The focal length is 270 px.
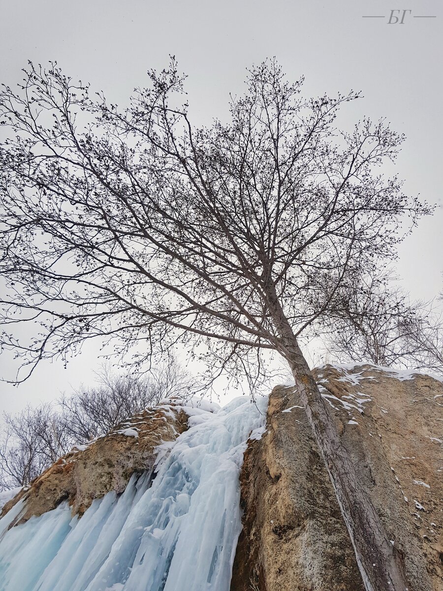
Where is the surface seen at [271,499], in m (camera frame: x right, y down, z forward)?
(0.67, 2.74, 3.67)

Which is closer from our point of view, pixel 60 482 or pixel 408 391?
pixel 408 391

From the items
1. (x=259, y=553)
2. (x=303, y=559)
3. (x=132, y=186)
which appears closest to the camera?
(x=303, y=559)

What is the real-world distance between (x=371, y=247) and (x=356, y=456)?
11.3 ft

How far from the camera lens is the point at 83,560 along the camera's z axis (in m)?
4.19

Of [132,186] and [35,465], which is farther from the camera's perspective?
[35,465]

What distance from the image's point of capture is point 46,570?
426 cm

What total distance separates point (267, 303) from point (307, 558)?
2.86 m

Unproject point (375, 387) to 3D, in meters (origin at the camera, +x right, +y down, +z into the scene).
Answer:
(2.87, 1.71, 5.11)

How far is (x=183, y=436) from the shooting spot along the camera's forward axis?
248 inches

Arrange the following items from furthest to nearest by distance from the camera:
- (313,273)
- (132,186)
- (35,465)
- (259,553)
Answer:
(35,465)
(313,273)
(132,186)
(259,553)

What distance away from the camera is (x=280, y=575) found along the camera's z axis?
116 inches

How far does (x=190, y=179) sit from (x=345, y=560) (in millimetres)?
5551

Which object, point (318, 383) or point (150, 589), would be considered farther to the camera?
point (318, 383)

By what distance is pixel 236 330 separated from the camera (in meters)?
5.39

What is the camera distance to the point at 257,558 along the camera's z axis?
11.5 feet

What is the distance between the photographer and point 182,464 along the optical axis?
5324 mm

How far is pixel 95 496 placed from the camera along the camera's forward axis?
17.3 feet

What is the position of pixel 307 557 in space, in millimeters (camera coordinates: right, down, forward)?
(908, 2764, 2889)

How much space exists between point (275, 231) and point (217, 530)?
4.63 metres

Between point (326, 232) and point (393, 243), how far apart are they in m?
1.14

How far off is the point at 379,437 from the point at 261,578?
8.19 ft

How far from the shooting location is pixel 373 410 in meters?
4.66
